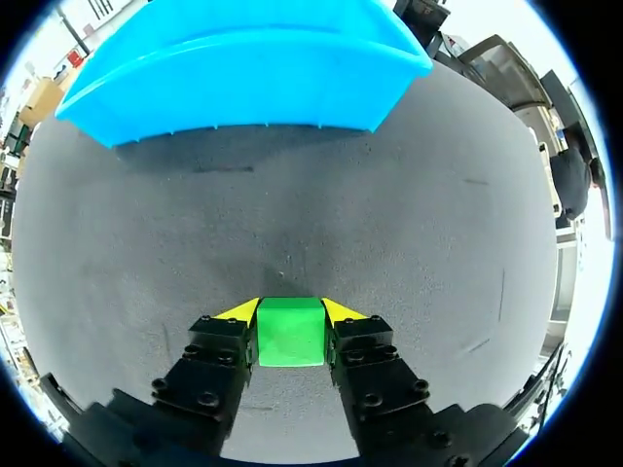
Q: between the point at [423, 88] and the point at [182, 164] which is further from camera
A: the point at [423, 88]
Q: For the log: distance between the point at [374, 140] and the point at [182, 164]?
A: ~4.9 inches
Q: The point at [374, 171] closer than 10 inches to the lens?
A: yes
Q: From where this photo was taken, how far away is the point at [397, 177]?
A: ~4.7 inches
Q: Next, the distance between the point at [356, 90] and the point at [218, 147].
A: ~3.4 inches
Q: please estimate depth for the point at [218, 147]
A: ~4.5 inches
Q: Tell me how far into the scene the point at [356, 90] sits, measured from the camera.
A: ~3.4 inches
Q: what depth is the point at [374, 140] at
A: ~4.8 inches
